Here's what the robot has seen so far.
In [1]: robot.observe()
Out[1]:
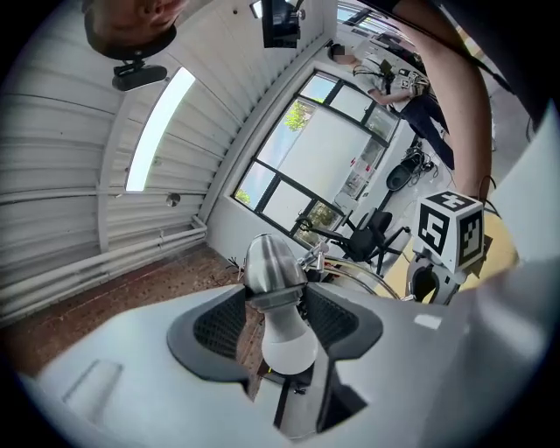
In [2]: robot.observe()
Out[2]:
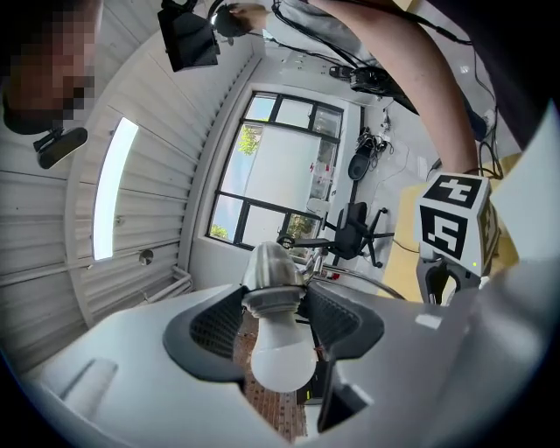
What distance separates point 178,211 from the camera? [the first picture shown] 2.13 m
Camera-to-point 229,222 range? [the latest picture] 2.62 m
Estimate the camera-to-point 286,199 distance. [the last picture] 2.54 m
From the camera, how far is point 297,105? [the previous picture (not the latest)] 2.27 m
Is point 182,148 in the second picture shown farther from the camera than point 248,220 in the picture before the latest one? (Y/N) N
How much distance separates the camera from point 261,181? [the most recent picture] 2.56 m
